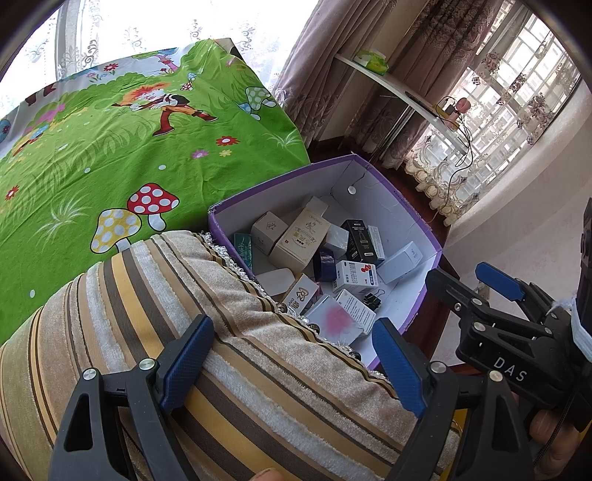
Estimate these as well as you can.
1. Which way does the striped cushion seen at [276, 398] need to move relative to the camera to reach the black box seen at [360, 249], farther or closer?
farther
2. Taking the white box seen at [270, 228] as the reference, is the striped cushion seen at [276, 398] closer or farther from the camera's point of view?
closer
3. Where the black box seen at [360, 249] is the reference, is the white box seen at [270, 228] right or left of it in the photo?
left
4. Would the robot find the white box seen at [270, 228] narrow enough for its fingers, which open to 0.02m?
Nope.
5. Which way does the striped cushion seen at [276, 398] have to go in the picture to reach the black box seen at [360, 249]? Up or down?
up
6. The striped cushion seen at [276, 398] is the goal: which vertical direction on screen gets the white box seen at [270, 228] there?
down
